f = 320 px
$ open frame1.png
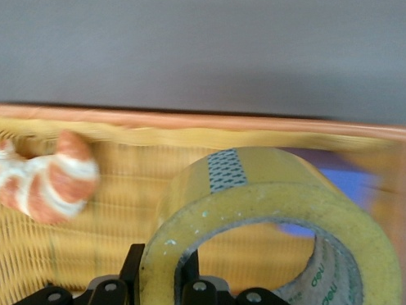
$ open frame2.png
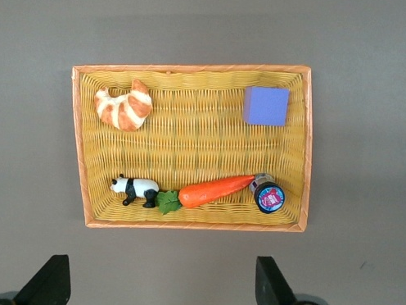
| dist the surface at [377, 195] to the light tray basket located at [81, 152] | 56 centimeters |
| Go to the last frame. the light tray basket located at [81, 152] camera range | 54 centimeters |
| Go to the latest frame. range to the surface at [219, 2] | 56 centimeters |
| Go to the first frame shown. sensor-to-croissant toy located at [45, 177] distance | 26 centimeters |
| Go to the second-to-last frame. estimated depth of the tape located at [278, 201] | 12 centimeters |
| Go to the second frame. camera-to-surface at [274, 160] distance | 60 centimeters |
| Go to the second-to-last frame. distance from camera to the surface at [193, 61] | 29 centimeters |
